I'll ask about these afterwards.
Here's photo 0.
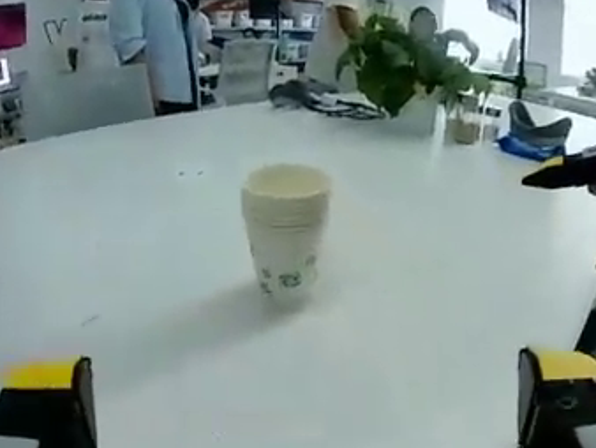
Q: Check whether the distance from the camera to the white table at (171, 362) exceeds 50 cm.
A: No
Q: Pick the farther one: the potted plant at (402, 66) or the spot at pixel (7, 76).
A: The spot at pixel (7, 76)
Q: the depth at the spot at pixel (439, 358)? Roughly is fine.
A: 27 cm
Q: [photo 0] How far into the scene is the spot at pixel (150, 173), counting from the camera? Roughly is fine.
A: 64 cm
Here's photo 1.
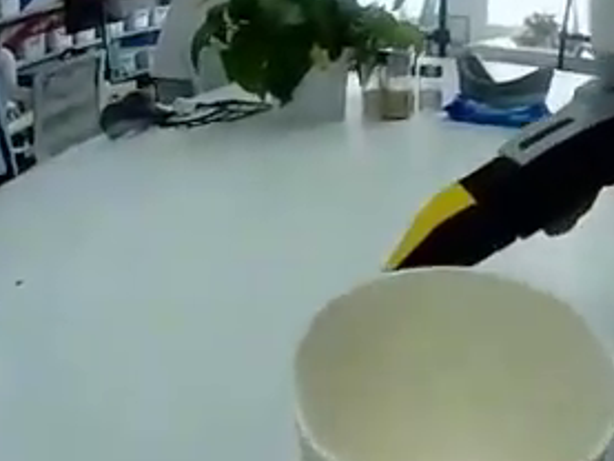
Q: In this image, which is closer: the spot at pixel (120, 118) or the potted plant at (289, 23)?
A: The potted plant at (289, 23)
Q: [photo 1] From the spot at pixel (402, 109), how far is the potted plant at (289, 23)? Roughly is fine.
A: 26 cm
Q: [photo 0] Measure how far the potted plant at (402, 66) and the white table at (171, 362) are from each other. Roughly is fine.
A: 77 cm
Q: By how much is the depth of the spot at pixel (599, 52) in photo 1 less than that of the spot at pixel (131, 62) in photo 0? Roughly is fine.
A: 109 cm
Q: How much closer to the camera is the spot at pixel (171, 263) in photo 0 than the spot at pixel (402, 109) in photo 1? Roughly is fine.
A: 41 cm
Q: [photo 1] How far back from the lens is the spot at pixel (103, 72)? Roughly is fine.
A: 224 cm
